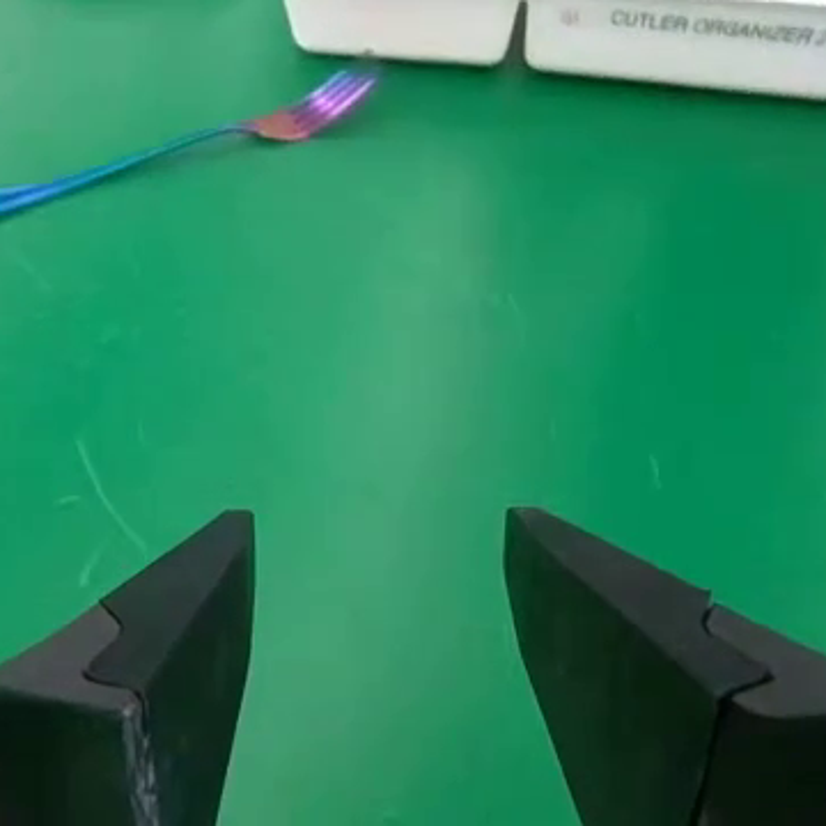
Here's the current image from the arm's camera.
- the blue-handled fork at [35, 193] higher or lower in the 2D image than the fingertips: higher
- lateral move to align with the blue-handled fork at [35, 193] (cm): 14 to the left
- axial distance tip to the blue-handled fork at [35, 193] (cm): 26
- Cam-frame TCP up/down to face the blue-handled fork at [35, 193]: up
